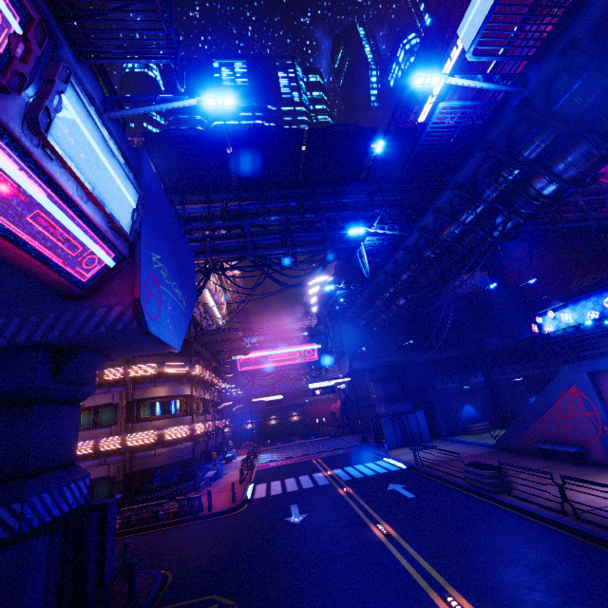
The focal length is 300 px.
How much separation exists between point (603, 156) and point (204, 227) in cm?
1820

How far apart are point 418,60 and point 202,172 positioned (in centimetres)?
4021

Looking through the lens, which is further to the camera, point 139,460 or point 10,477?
point 139,460

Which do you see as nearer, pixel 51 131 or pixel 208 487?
pixel 51 131

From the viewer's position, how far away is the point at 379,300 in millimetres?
23688

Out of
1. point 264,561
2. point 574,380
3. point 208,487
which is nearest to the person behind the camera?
point 264,561

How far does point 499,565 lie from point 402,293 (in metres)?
15.9

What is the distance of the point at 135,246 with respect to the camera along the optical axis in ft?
29.1

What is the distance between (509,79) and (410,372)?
26.6 m

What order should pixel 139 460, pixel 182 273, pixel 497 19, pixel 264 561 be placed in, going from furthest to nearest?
pixel 497 19
pixel 139 460
pixel 182 273
pixel 264 561

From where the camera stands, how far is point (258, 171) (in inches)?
757

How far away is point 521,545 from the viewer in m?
9.01

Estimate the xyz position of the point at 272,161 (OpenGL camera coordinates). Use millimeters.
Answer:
(-1960, 8745, -18719)

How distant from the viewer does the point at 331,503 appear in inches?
611

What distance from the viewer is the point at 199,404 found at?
28.6 m

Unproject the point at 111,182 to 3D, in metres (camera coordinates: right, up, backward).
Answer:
(-4.58, 2.88, -7.24)

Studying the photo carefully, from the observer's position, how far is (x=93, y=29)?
20.5ft

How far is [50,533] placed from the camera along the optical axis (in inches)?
313

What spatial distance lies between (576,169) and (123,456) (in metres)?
28.3

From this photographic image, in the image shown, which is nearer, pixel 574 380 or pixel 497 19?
pixel 574 380

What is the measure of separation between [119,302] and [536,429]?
21.8 m

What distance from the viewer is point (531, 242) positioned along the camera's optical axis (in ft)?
74.2

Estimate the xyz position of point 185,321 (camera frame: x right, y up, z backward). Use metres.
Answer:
(-5.14, -0.76, -13.22)
